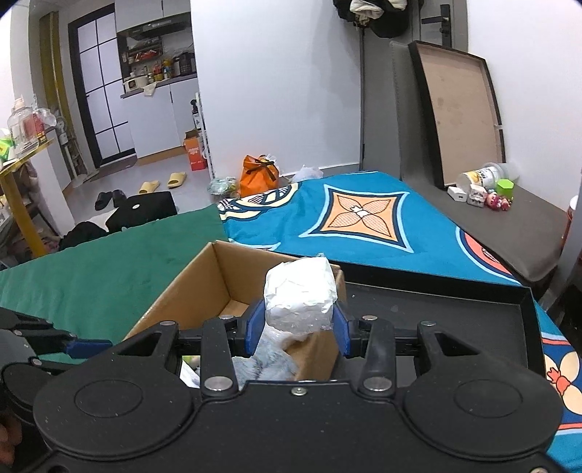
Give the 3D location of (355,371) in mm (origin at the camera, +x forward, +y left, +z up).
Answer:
(260, -60, -140)

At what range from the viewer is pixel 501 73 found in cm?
57.7

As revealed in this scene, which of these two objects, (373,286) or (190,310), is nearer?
(190,310)

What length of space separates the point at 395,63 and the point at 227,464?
2.533 feet

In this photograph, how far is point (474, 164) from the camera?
66.1 centimetres

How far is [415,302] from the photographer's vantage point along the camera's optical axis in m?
0.321

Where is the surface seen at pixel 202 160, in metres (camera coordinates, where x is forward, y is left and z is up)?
(1.943, 0.749, 0.612)

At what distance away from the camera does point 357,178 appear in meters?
0.617

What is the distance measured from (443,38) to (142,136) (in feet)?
8.392

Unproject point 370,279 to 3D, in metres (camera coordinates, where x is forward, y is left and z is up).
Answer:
(0.349, -0.094, -0.053)

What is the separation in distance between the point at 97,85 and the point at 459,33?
10.841ft

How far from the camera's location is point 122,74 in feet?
6.714

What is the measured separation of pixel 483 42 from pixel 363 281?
3.091ft

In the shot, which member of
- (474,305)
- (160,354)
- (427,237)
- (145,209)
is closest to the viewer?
(160,354)

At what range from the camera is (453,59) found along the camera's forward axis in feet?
1.940

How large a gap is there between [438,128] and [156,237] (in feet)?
2.412

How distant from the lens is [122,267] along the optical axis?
1.426 ft

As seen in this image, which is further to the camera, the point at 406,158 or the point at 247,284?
the point at 406,158

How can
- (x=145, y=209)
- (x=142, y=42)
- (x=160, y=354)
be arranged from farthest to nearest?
(x=142, y=42) > (x=145, y=209) > (x=160, y=354)

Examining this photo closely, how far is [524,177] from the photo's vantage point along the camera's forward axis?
643 millimetres

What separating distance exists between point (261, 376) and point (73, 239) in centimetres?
127.2

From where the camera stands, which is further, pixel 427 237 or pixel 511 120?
pixel 511 120

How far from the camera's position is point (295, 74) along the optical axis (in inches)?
50.49
